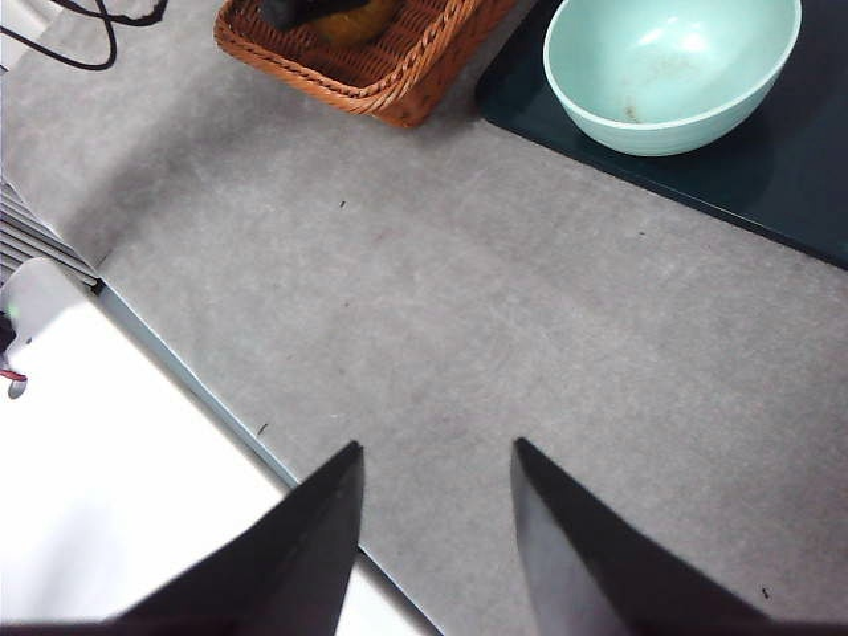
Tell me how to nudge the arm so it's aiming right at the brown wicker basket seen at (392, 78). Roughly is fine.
2 cm left and 7 cm up in the gripper frame.
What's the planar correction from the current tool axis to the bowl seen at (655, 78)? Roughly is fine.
Aligning the claw with the bowl seen at (655, 78) in the tool frame takes 13 cm right and 7 cm up.
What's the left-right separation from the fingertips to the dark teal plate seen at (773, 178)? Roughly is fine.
Approximately 17 cm right.
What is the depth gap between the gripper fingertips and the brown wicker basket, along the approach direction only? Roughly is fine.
Estimated 27 cm.
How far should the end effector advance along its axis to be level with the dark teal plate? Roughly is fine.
About 21 cm along the axis.
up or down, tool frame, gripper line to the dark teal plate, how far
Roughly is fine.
Moving 3 cm up aligns it.
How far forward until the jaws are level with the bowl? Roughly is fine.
Approximately 28 cm.
